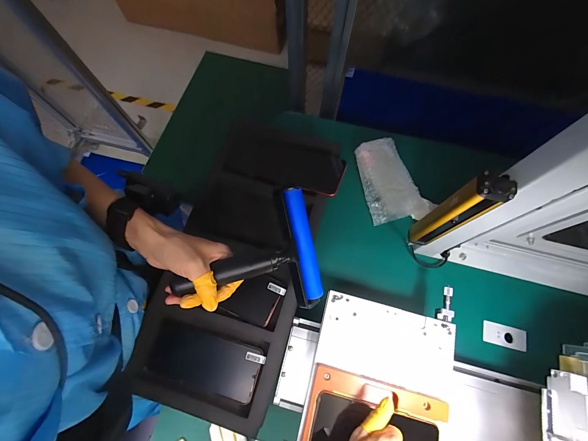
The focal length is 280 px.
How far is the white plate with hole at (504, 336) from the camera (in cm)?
53.4
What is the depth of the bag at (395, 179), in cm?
62.3
